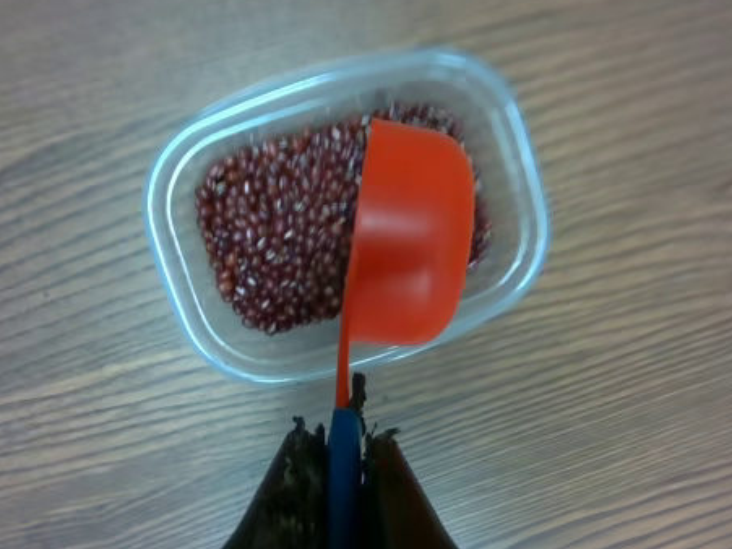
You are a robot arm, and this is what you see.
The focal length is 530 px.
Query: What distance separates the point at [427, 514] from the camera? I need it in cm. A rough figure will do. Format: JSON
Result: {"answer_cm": 7}
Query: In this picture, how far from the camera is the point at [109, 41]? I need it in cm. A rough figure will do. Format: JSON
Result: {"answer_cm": 26}
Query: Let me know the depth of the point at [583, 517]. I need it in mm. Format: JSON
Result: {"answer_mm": 317}
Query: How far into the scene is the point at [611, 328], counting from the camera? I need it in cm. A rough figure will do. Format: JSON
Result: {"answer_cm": 31}
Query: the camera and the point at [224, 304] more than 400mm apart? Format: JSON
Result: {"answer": false}
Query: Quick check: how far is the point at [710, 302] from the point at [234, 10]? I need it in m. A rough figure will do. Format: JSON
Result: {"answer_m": 0.31}
